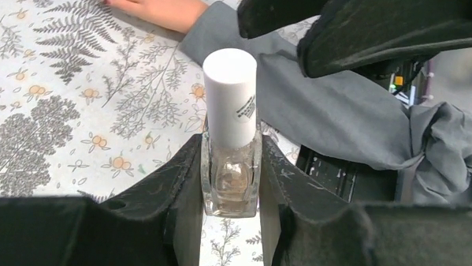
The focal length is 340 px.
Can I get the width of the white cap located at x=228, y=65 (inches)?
0.6 in
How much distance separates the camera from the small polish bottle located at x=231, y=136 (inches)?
4.2 in
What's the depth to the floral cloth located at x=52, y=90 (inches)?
15.6 in
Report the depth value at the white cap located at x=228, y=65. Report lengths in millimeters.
95 mm
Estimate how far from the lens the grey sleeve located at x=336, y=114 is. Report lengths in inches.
16.6 in
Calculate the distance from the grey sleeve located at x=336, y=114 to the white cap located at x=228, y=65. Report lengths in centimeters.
35.2 cm
